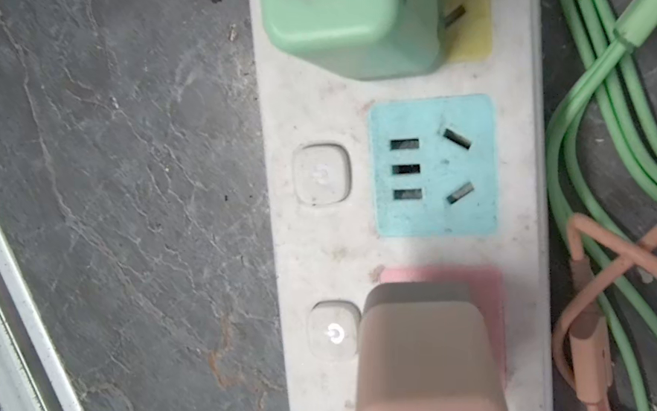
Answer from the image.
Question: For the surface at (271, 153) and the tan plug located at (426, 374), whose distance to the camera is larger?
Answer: surface at (271, 153)

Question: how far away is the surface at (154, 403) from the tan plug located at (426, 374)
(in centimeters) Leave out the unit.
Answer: 16.1

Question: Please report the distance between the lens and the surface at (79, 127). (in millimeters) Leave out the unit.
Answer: 209

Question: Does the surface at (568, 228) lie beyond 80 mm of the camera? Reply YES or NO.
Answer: YES.

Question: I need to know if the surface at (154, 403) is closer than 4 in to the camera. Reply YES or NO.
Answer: NO.

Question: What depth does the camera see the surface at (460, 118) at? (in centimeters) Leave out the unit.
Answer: 12.5

